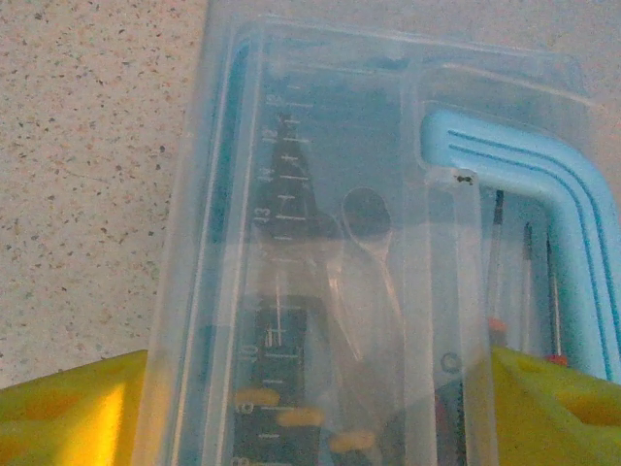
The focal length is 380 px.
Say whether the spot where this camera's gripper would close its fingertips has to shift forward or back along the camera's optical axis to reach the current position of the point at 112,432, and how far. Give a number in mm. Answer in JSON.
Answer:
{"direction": "back", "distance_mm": 25}

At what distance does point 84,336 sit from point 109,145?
0.356 feet

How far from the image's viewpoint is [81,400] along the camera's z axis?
0.220ft

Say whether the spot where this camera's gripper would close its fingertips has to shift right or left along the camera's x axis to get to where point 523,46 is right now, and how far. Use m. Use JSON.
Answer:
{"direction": "right", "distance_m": 0.153}

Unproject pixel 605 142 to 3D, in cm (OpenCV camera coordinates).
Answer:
(20.1, -6.1, 25.3)

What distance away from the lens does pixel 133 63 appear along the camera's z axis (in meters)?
0.24

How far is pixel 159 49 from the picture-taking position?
9.51 inches

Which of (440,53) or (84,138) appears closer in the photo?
(84,138)

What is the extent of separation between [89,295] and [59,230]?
1.61 inches

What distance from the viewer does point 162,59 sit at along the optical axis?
0.24 meters

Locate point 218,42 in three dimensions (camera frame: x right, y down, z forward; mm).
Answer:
(-60, -125, 246)

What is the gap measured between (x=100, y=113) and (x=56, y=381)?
19.9 cm

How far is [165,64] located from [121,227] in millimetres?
109

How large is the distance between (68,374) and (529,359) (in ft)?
0.32

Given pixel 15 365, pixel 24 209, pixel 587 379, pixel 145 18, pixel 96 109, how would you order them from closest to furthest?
pixel 587 379
pixel 15 365
pixel 24 209
pixel 96 109
pixel 145 18

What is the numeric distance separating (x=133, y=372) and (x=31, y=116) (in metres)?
0.22

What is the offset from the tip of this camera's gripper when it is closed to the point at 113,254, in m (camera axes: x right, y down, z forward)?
(-0.108, -0.022, 0.110)

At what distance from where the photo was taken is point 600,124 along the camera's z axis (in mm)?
257

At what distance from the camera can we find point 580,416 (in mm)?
70

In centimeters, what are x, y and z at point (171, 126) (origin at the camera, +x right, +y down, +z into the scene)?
(-8.4, -6.4, 22.7)

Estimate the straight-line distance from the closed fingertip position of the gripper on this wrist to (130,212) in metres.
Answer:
0.16

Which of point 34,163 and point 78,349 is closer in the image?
point 78,349

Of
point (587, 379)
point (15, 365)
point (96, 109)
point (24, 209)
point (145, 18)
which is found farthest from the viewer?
point (145, 18)

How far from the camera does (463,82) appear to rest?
0.25m

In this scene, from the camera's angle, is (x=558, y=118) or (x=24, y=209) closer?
(x=24, y=209)

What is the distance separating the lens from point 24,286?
0.20 m

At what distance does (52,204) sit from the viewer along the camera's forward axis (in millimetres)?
208
